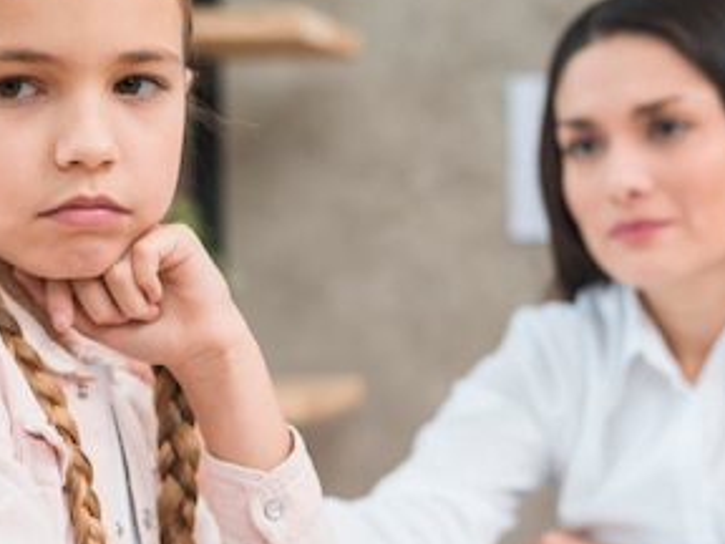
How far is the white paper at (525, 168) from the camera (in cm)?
226.0
